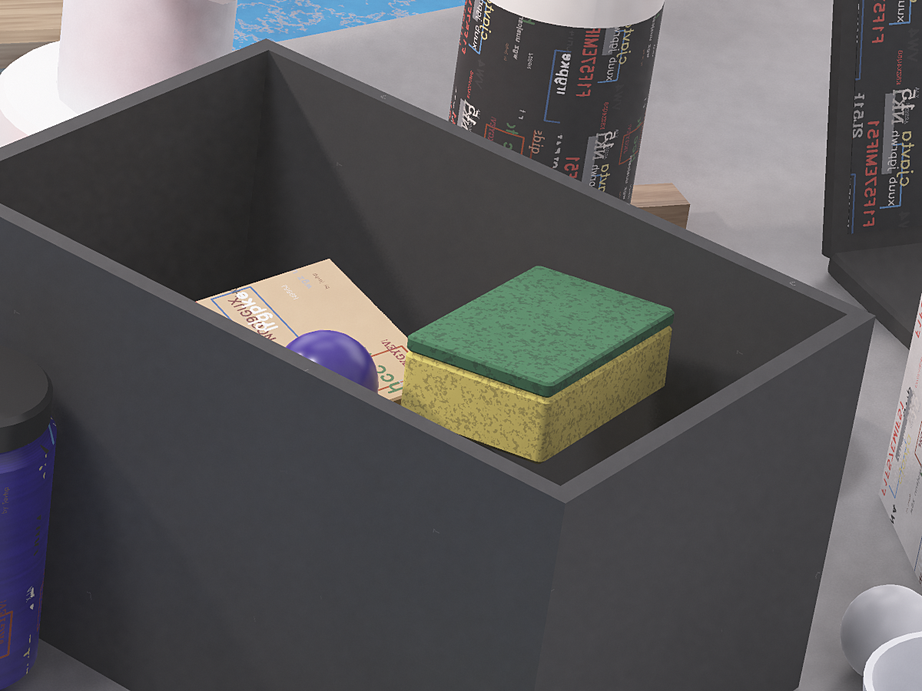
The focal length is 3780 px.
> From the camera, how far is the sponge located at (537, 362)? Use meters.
approximately 1.38 metres
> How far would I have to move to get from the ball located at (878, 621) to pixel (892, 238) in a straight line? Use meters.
approximately 0.37 metres
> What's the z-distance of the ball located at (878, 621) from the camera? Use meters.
approximately 1.49 metres
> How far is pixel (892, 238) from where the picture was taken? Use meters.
approximately 1.82 metres
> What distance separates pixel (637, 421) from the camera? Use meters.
approximately 1.50 metres
